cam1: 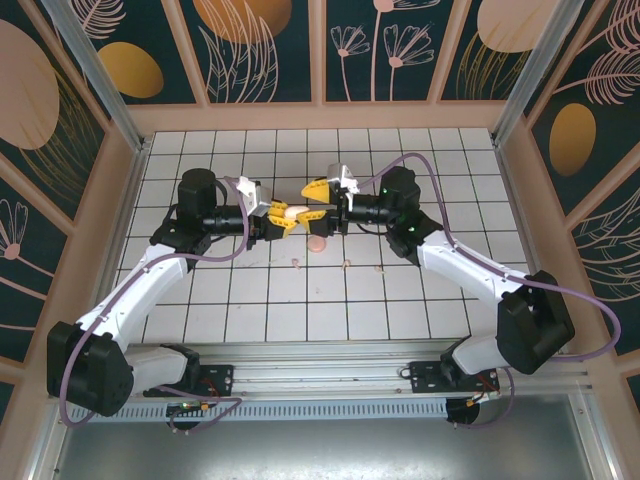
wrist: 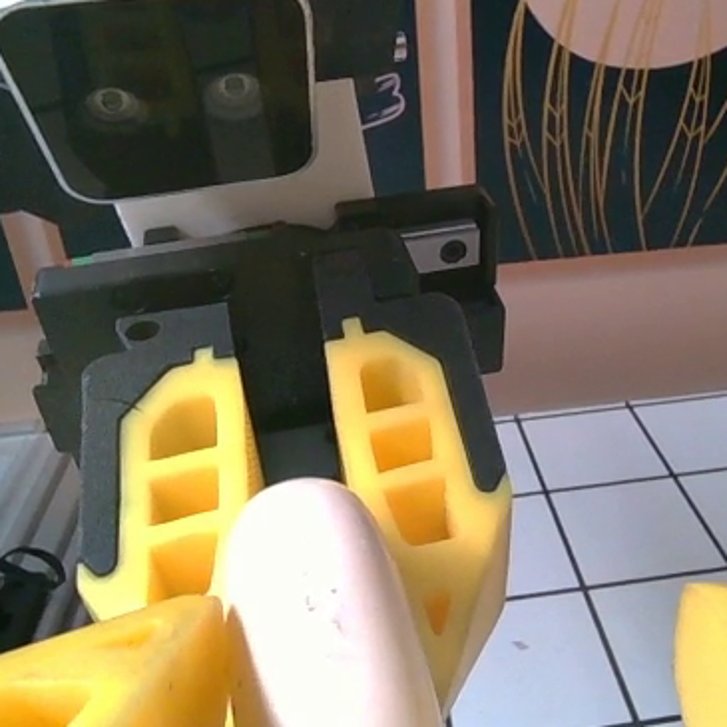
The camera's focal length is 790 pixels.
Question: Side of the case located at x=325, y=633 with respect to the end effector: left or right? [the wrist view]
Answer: left

